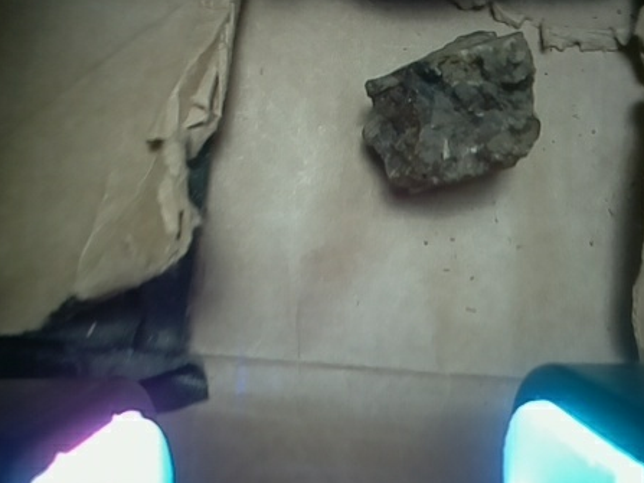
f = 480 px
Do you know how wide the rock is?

Just about 0.036 meters.

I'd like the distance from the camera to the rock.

It's roughly 0.094 meters from the lens.

